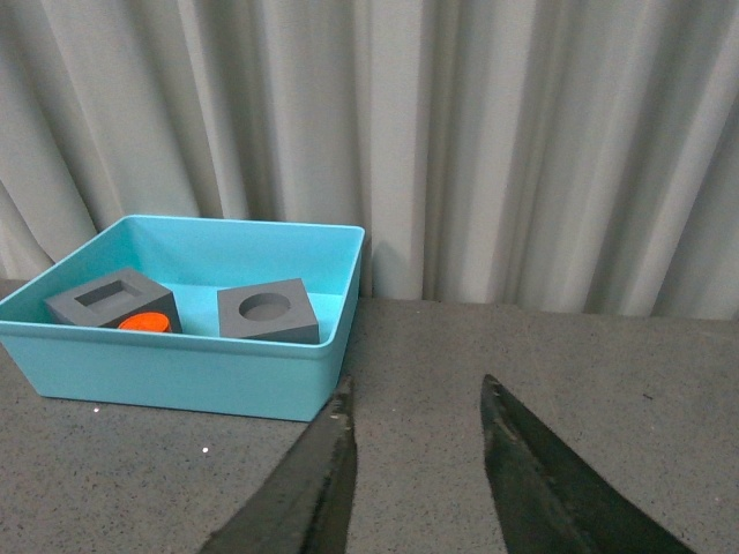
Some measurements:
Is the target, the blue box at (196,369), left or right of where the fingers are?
Left
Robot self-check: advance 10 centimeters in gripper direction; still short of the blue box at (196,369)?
Yep
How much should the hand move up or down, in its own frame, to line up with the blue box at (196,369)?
Down 20.1 centimeters
